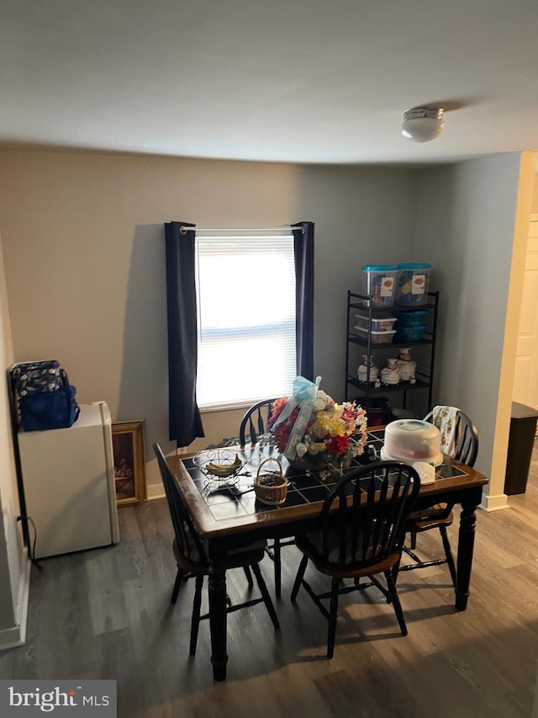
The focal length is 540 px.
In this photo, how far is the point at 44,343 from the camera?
3.42m

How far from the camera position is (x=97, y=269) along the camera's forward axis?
3475mm

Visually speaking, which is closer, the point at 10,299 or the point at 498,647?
the point at 498,647

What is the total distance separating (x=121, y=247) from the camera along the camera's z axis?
11.5ft

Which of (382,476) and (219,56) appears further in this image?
(382,476)

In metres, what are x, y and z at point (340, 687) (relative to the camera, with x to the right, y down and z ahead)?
(0.30, 1.36, 2.23)

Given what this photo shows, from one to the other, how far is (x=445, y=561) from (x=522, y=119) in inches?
86.1

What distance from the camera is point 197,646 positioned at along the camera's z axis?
8.03ft

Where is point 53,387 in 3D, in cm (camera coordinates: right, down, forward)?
(-122, 16, 304)

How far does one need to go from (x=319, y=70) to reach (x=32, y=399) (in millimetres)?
2290

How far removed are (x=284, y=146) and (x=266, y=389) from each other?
70.3 inches

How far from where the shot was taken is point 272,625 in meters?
2.59

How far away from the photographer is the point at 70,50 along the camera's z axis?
1.43 meters

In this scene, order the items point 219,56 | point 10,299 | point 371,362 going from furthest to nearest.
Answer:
point 371,362 → point 10,299 → point 219,56

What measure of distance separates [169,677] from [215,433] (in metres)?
1.89

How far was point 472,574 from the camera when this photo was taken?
300 cm

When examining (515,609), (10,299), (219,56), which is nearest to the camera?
(219,56)

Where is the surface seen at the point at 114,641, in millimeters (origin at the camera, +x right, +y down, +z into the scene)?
(-712, 1303, 2479)

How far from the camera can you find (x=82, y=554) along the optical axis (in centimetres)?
319

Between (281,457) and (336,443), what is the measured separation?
0.40 m

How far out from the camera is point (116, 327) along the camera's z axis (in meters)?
3.58

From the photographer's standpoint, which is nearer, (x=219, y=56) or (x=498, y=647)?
(x=219, y=56)

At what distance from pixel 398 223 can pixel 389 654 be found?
10.1 feet
